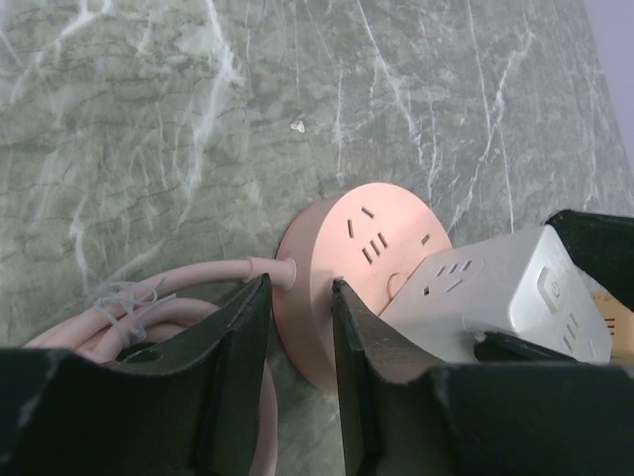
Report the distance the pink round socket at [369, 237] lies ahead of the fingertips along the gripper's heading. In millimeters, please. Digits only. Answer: 27
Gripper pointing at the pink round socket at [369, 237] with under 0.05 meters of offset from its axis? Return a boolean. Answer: true
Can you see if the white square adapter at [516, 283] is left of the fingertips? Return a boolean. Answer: false
